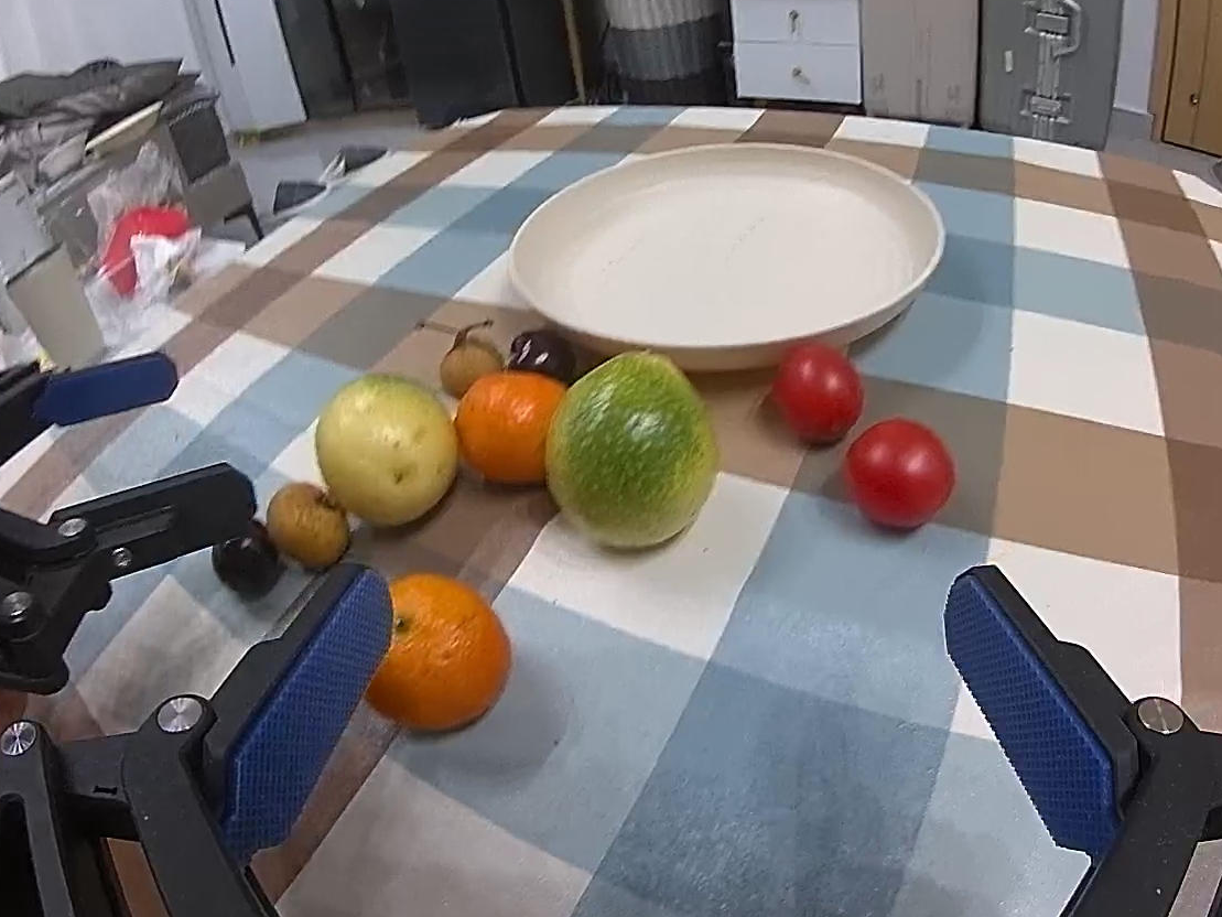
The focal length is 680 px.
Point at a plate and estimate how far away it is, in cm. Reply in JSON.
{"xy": [718, 256], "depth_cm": 34.8}
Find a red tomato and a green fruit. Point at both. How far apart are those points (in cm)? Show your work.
Red tomato: pixel (896, 465), depth ~ 19.6 cm
Green fruit: pixel (633, 460), depth ~ 18.6 cm
Difference across the image ~ 7.9 cm
Depth difference = 19.6 - 18.6 = 1.0 cm
Distance = sqrt(difference across the image**2 + depth difference**2) = sqrt(7.9**2 + 1.0**2) = 8.0 cm
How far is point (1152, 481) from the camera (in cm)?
20.3
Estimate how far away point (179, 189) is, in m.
0.745
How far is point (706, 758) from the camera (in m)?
0.157
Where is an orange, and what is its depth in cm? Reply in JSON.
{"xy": [443, 673], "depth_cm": 15.4}
